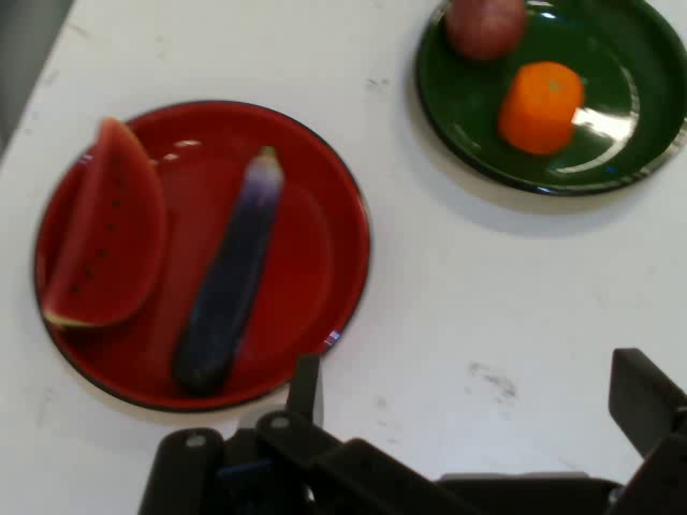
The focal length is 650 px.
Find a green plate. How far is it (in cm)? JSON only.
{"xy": [632, 161], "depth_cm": 50.5}
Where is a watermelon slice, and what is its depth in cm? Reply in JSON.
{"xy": [101, 232], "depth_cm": 43.5}
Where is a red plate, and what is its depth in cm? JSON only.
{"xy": [321, 204], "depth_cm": 50.5}
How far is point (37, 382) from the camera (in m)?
0.46
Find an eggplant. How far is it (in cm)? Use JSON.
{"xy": [228, 284], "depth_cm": 44.9}
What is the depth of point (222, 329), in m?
0.44
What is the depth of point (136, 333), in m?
0.47
